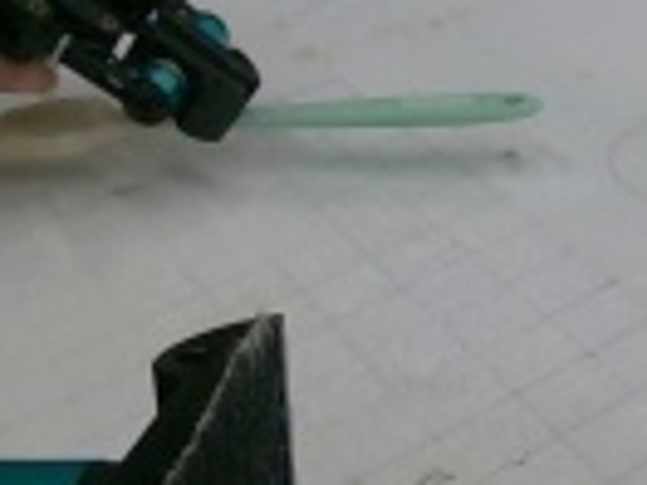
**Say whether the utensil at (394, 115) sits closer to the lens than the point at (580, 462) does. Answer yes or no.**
no

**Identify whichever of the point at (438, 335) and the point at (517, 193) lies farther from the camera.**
point at (517, 193)

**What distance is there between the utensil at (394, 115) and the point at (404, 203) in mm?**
33

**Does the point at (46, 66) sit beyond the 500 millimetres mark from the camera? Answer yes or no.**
no

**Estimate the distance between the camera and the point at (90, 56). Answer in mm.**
350

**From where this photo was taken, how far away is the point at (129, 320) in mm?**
329

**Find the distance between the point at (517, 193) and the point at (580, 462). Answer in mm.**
119

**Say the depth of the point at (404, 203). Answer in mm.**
351

